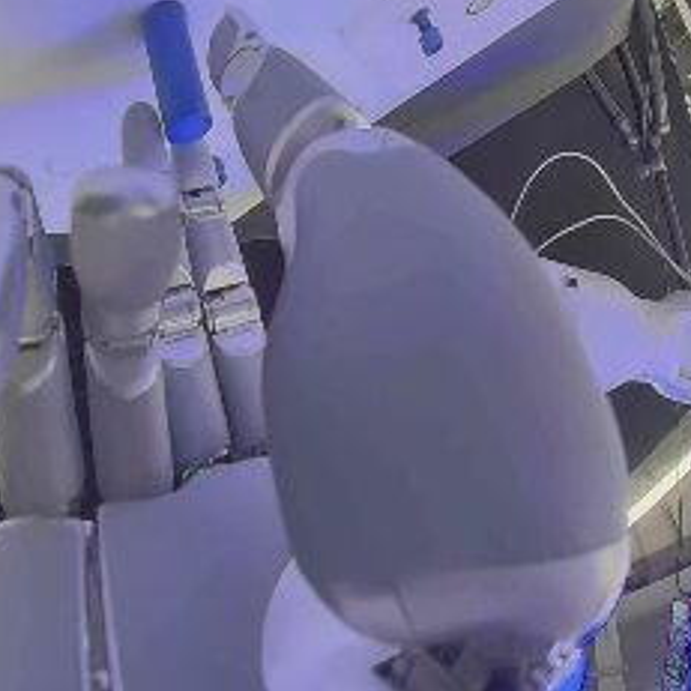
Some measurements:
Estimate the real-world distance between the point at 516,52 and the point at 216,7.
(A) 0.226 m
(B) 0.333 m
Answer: (B) 0.333 m
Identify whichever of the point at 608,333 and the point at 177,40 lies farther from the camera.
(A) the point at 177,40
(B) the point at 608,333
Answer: (B) the point at 608,333
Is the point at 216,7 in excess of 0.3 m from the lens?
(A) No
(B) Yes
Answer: (A) No
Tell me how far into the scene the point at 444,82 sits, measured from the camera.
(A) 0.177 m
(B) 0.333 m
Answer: (B) 0.333 m
